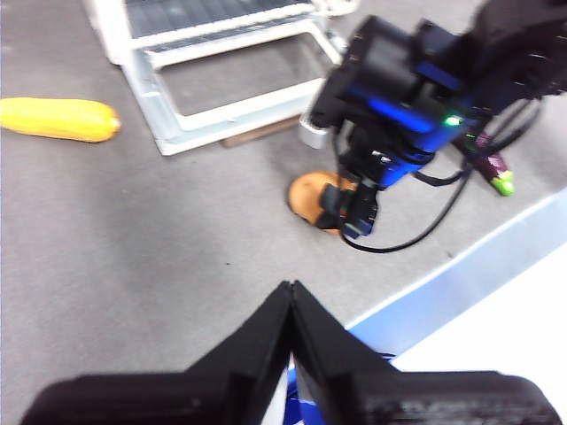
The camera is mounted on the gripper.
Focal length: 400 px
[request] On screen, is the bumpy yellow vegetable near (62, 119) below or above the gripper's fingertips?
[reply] above
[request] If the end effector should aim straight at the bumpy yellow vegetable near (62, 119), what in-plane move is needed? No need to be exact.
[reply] left 25 centimeters, up 1 centimeter
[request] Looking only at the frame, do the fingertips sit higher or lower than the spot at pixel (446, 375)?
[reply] higher
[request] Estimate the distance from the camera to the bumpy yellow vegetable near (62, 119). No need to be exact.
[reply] approximately 44 centimeters
